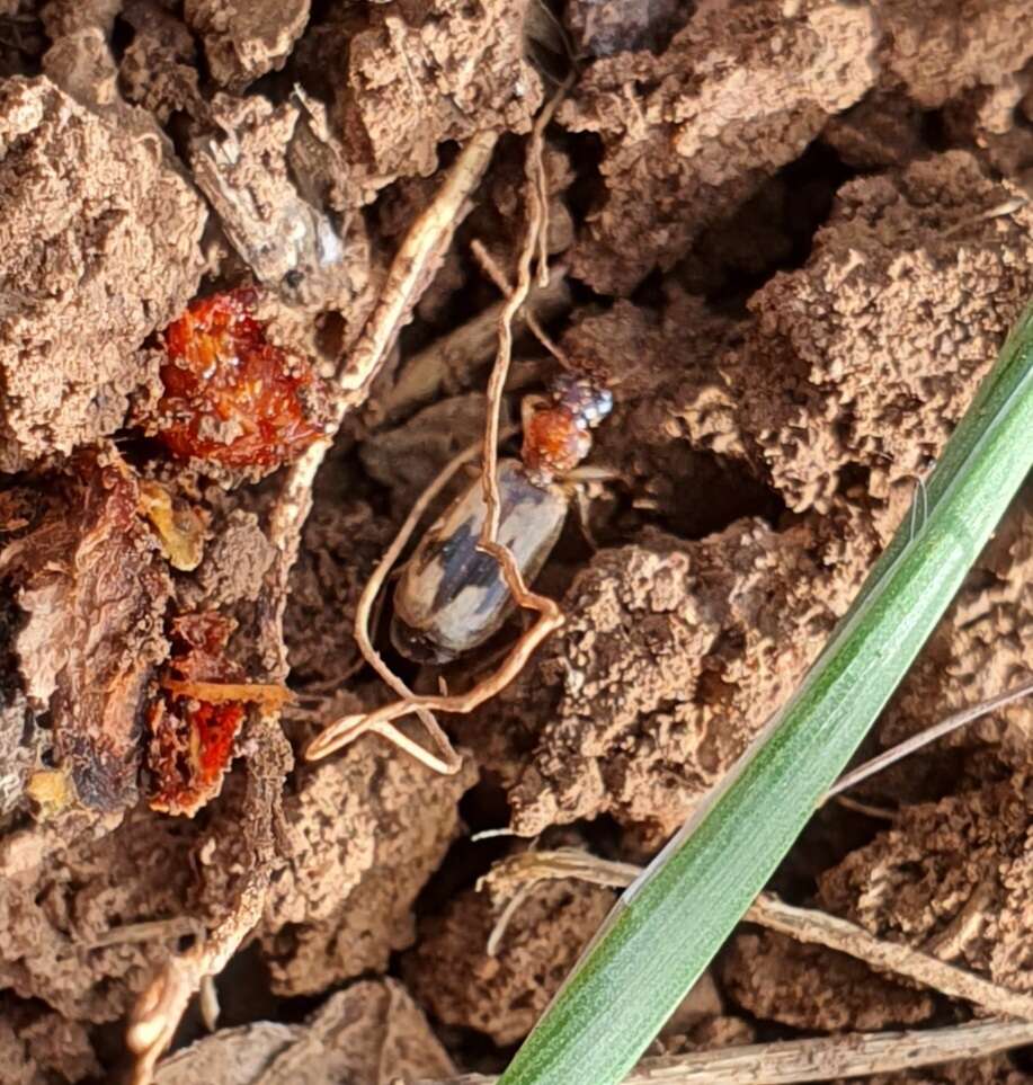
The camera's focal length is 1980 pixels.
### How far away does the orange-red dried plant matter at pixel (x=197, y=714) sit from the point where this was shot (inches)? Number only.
1.8

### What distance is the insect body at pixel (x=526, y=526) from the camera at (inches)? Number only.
2.0

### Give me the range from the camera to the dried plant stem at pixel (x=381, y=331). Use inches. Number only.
1.9

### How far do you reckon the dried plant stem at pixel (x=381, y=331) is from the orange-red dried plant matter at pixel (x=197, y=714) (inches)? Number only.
0.4

